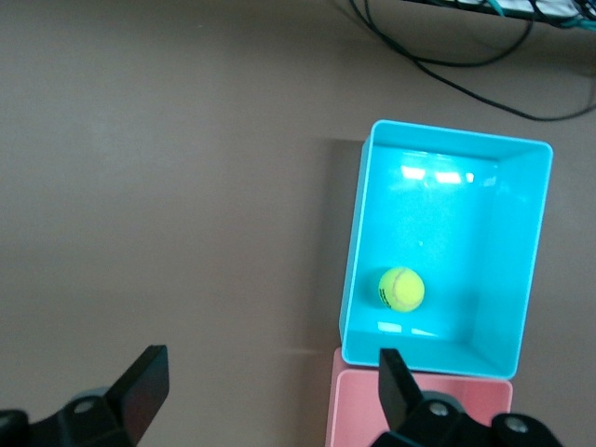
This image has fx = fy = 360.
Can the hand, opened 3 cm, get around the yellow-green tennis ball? No
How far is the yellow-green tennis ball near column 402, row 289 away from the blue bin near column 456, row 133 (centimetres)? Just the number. 22.1
